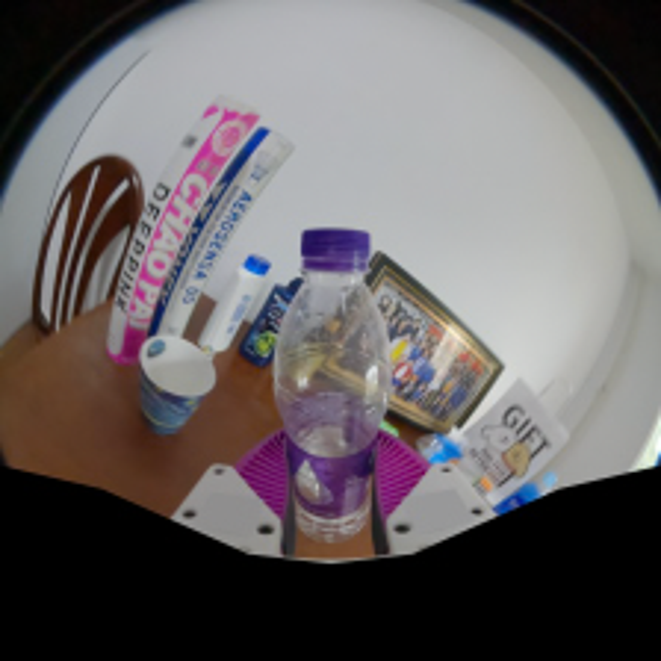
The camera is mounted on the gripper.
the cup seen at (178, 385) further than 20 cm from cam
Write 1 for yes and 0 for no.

1

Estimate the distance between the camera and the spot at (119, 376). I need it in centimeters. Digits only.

26.7

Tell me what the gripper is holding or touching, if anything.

The gripper has a clear plastic bottle between its jaws.

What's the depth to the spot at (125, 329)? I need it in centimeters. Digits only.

26.2

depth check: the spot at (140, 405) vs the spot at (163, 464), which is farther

spot at (140, 405)

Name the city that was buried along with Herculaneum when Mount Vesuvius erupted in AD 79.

The city was Pompeii.

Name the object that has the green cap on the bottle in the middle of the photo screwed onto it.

A plastic bottle, but its cap is purple.

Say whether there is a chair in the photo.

Yes, there is a wooden chair on the left.

